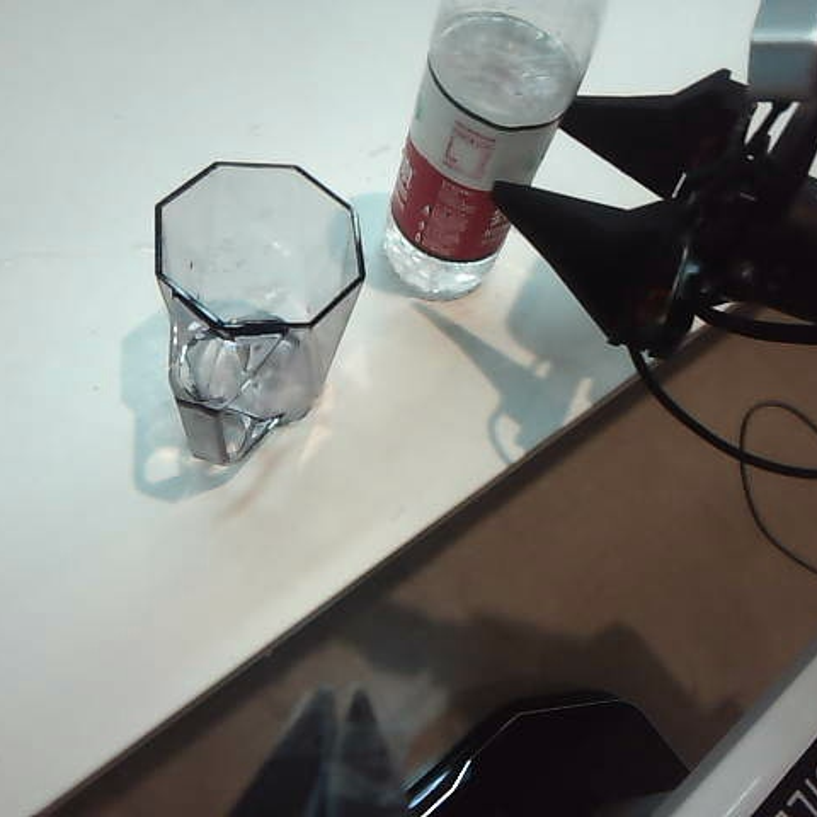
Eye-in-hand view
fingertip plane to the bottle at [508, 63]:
26.5 centimeters.
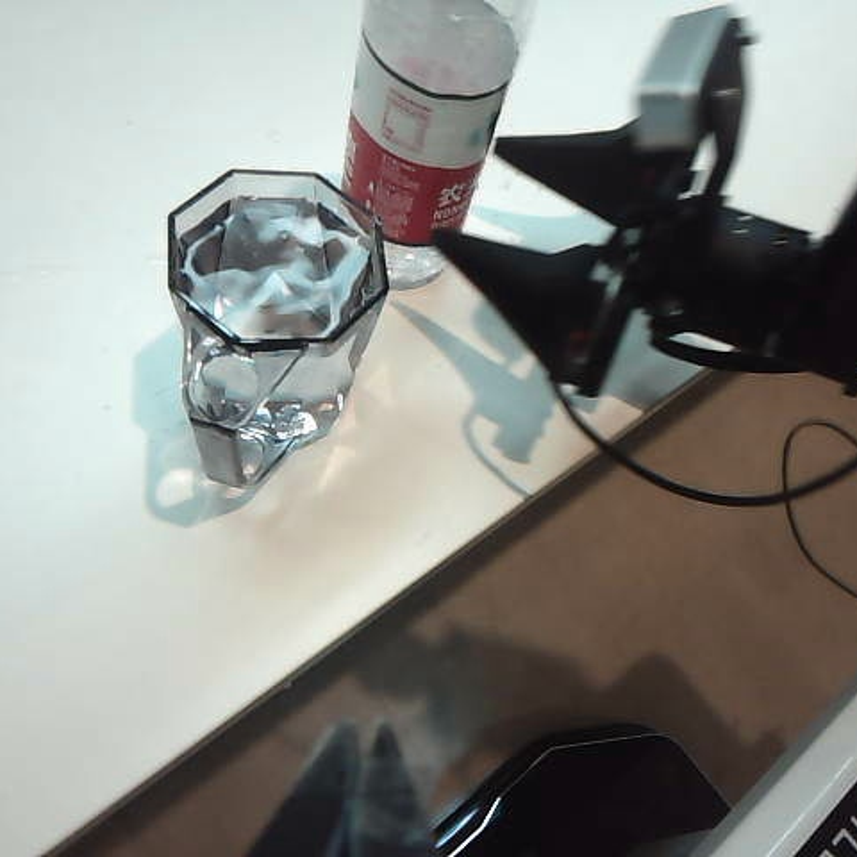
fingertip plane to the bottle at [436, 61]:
27.0 centimeters.
